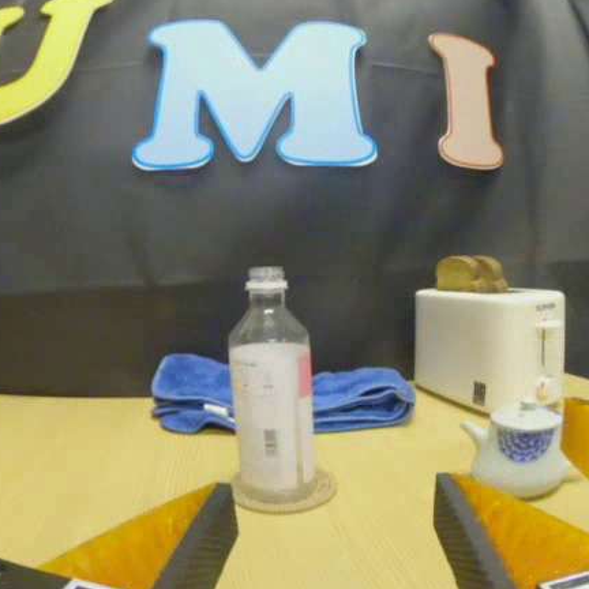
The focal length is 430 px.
If both were the same real size, which would look smaller in the photo: the bottle located at (270, 338) or the white toaster?
the white toaster
If I add a logo on one half, which half keeps it off the teapot, right or left?
left
Sweeping your gaze down the frame from its upper edge, which would you notice first, the teapot or the bottle located at (270, 338)?
the bottle
If the bottle located at (270, 338) and the teapot swapped places, which one would move rightward in the picture, the bottle located at (270, 338) or the teapot?
the bottle
If the white toaster is nudged a bit to the right in the camera view, does the horizontal gap between it and the bottle located at (270, 338) shrink?
no
If a horizontal line sweeps up the photo from its bottom edge, which would it touch first, the teapot or the white toaster?
the teapot
